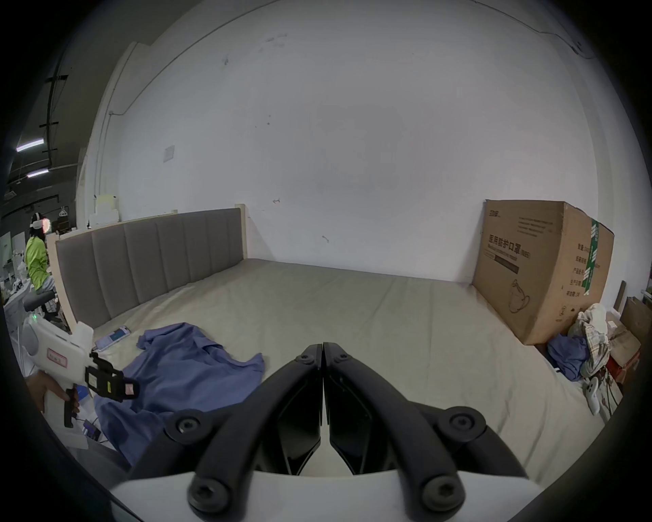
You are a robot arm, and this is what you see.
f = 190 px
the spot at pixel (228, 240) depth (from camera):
112 cm
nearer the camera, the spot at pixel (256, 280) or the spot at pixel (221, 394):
The spot at pixel (221, 394)
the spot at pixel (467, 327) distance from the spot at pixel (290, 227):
108 cm
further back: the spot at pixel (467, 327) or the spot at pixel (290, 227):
The spot at pixel (290, 227)
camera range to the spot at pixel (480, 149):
73 cm
